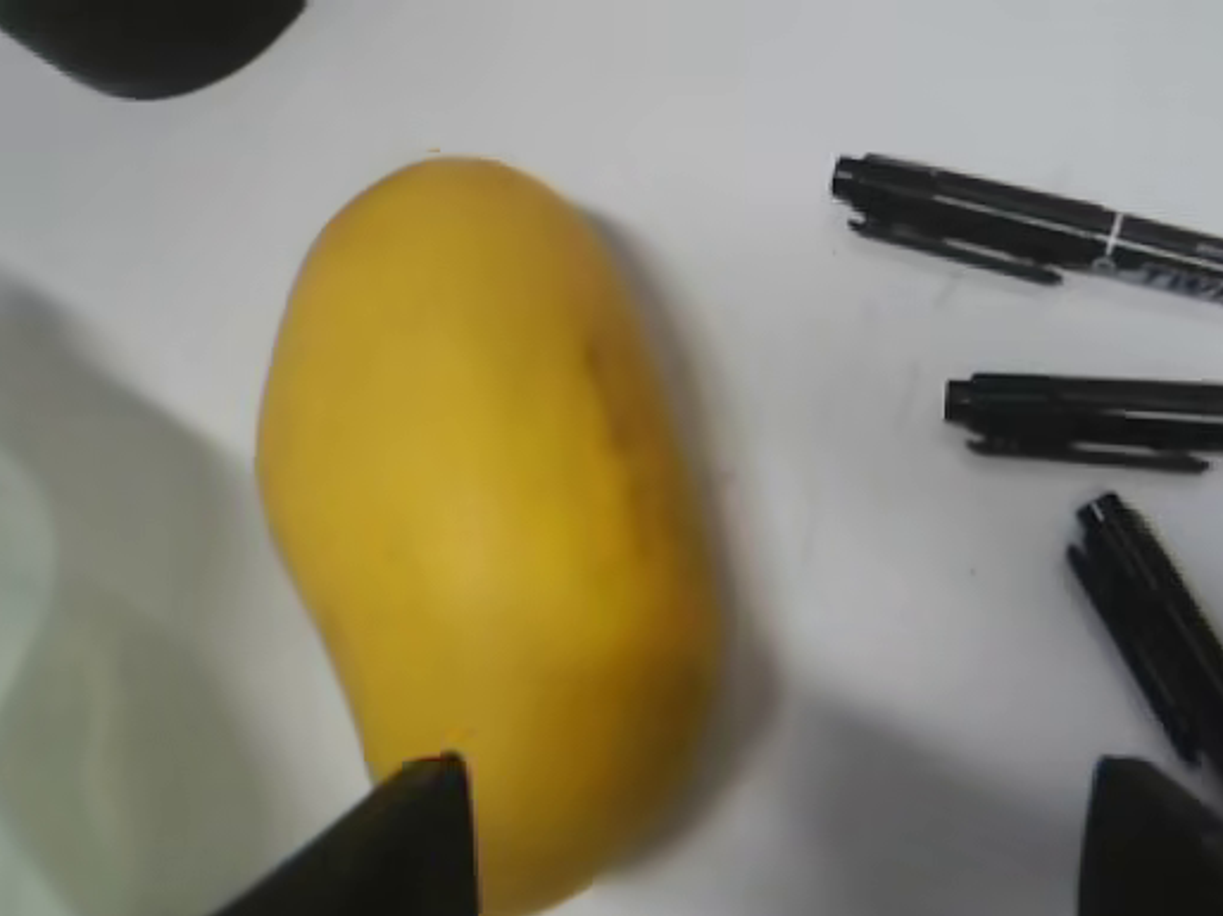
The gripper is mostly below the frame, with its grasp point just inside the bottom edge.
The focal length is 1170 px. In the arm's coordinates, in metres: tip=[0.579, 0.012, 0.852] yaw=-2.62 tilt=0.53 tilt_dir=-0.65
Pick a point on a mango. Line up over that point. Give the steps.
Mango: pixel (486, 500)
Going straight down, the gripper lands at: (868, 794)
Error right in the image ≈ -0.047 m
Error up in the image ≈ 0.044 m
Image right, in the arm's axes = (cos(yaw), sin(yaw)) = (cos(-2.62), sin(-2.62)) = (-0.867, -0.498)
Image up, in the arm's axes = (-sin(yaw), cos(yaw)) = (0.498, -0.867)
Move = error right × image right + error up × image up = -0.047 × (-0.867, -0.498) + 0.044 × (0.498, -0.867) = (0.063, -0.015) m
New position = tip + move = (0.579, 0.012) + (0.063, -0.015) = (0.642, -0.003) m
Distance to move = √(0.063² + (-0.015)²) = 0.065 m
Lined up already (within 0.02 m)? 0.065 ≥ 0.02, so no
